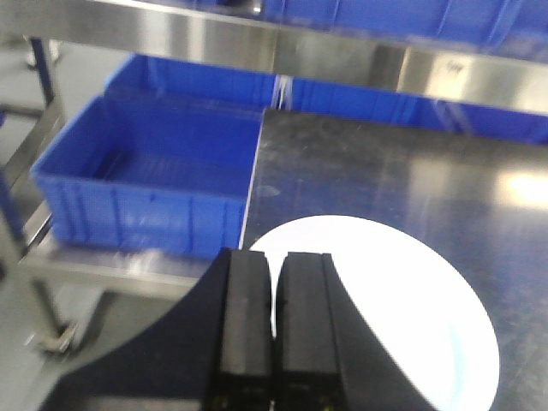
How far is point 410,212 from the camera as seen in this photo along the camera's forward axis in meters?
0.42

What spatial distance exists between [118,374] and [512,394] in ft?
1.00

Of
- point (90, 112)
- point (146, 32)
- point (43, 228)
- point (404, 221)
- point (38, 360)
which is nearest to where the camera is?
point (404, 221)

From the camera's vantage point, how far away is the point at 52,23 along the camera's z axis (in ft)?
1.67

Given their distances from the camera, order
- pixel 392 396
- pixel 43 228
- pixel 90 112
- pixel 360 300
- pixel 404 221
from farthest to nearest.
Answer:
pixel 90 112 > pixel 43 228 > pixel 404 221 > pixel 360 300 > pixel 392 396

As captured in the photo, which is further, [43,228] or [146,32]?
[43,228]

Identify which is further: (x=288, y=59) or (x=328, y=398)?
(x=288, y=59)

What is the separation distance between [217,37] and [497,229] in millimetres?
365

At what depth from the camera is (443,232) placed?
402 millimetres

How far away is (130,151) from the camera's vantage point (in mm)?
1103

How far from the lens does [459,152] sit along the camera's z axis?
51.6 cm

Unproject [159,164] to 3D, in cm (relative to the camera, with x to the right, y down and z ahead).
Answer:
(-27.1, -5.3, 108.6)

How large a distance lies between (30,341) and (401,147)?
96.4cm

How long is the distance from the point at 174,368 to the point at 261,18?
49.5 cm

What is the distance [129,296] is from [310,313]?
1.25 meters

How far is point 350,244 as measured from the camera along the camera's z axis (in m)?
0.38

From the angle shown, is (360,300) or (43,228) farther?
(43,228)

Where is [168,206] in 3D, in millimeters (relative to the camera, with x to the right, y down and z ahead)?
(-178, 39, 779)

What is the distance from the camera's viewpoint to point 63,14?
1.648ft

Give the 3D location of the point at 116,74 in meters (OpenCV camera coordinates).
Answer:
(-0.369, -0.275, 1.053)

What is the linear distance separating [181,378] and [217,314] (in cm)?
2.1

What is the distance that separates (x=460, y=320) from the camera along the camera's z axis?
1.047 ft

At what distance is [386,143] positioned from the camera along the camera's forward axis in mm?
515
